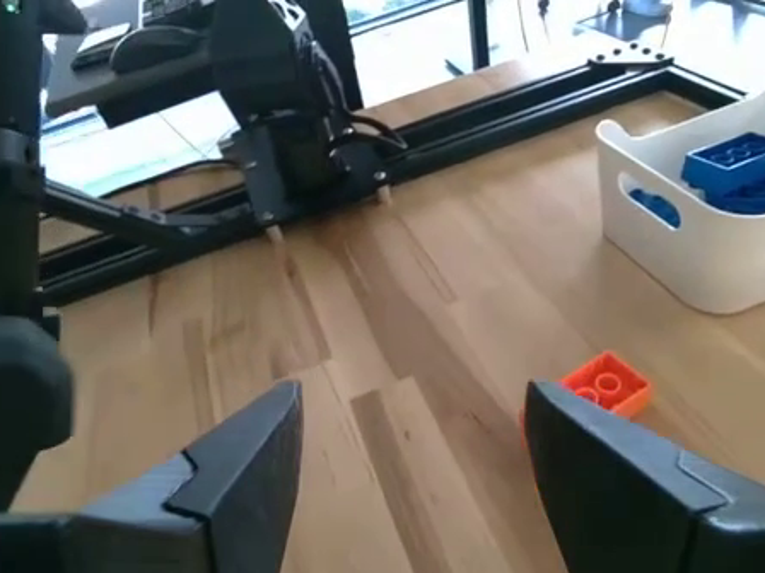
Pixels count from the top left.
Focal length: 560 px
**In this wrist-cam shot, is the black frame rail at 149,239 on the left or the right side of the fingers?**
left

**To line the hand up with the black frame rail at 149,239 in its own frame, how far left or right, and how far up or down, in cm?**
left 20.4 cm and down 5.8 cm

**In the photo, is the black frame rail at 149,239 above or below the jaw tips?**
above

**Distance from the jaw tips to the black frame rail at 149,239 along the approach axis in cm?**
37.8 cm

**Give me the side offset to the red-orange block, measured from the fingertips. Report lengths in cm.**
right 12.0 cm

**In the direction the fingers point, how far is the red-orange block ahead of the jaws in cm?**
17.6 cm

